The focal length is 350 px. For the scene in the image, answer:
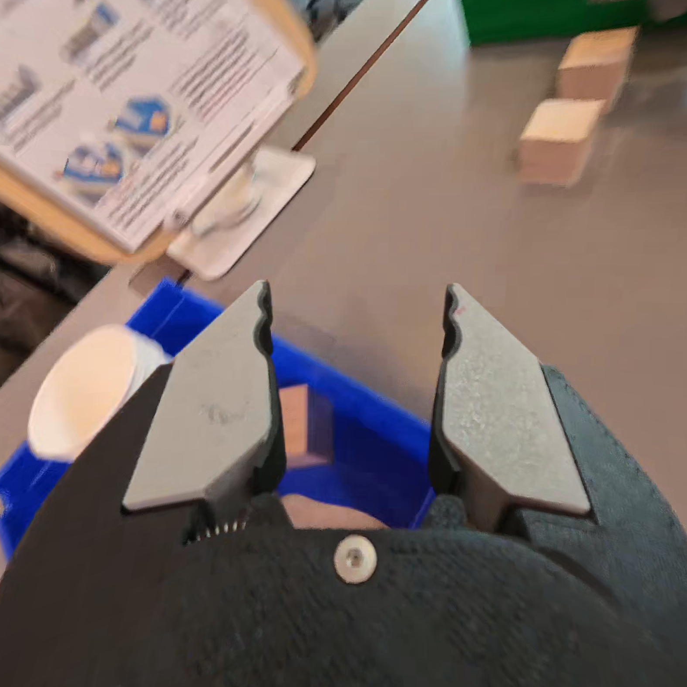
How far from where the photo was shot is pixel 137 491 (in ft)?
0.217

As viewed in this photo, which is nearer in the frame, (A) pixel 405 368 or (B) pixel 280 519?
(B) pixel 280 519

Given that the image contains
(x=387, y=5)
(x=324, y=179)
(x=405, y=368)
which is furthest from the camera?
(x=387, y=5)

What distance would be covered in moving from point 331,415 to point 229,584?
0.262m

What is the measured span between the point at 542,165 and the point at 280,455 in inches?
14.29

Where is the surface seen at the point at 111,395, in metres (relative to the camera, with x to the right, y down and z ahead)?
(-0.147, 0.031, 0.234)

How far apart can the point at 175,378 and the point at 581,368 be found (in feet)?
0.894

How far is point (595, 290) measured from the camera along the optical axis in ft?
0.885

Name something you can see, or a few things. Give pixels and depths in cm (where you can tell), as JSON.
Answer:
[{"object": "white cup", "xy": [81, 390], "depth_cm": 24.8}, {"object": "wooden cube", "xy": [294, 422], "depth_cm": 26.7}, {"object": "blue bin", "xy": [348, 395]}]

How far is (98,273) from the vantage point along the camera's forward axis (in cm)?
213.0

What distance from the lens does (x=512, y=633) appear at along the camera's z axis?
0.045 metres

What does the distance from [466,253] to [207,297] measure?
1.049ft

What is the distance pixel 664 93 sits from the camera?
31.3 centimetres

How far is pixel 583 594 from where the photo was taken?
4.8 centimetres

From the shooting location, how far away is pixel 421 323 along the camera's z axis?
0.319 meters

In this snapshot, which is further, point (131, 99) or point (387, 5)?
point (387, 5)

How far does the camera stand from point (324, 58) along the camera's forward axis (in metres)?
0.616

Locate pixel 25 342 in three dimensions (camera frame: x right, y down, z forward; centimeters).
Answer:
(-182.1, -2.3, 210.6)
